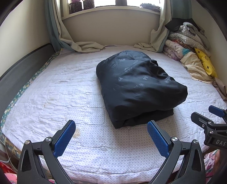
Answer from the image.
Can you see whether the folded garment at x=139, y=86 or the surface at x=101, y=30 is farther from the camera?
surface at x=101, y=30
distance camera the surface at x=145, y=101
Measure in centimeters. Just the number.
19
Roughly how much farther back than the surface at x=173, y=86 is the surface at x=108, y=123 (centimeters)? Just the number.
8
